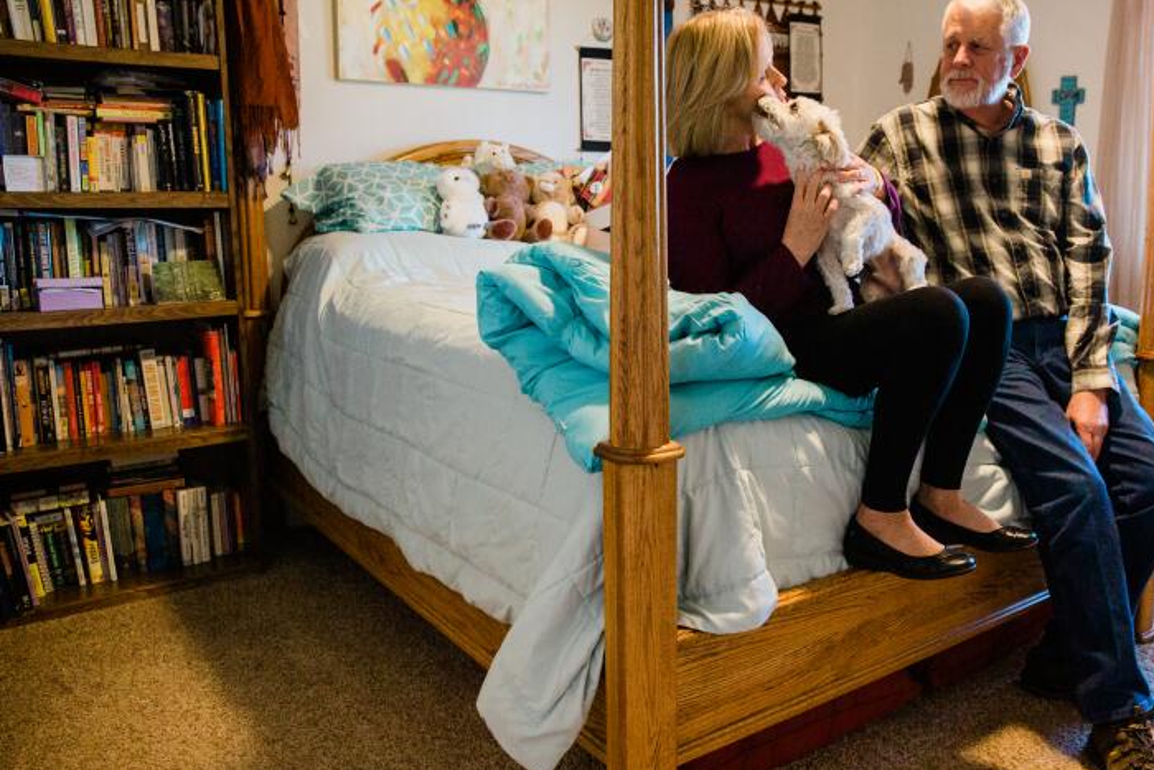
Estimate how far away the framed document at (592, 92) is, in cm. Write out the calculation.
Edge pixels: (594, 46), (594, 152)
Actual span ≈ 37.1 cm
Span in the image = 152 − 46 = 106 px
Focal length ≈ 1000 px
Depth = focal length × actual span / span in the image = 1000 × 37.1 / 106 = 350.0 cm
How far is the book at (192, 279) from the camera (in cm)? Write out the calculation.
Edge pixels: (151, 283), (222, 279)
Actual span ≈ 18.2 cm
Span in the image = √((222 − 151)² + (283 − 279)²) = 71 px
Depth = focal length × actual span / span in the image = 1000 × 18.2 / 71 = 256.3 cm
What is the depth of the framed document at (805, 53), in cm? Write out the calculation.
Edge pixels: (805, 18), (805, 95)
Actual span ≈ 31.9 cm
Span in the image = 95 − 18 = 77 px
Depth = focal length × actual span / span in the image = 1000 × 31.9 / 77 = 414.3 cm
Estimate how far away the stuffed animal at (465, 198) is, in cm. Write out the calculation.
Edge pixels: (462, 166), (462, 237)
Actual span ≈ 20.2 cm
Span in the image = 237 − 166 = 71 px
Depth = focal length × actual span / span in the image = 1000 × 20.2 / 71 = 284.5 cm
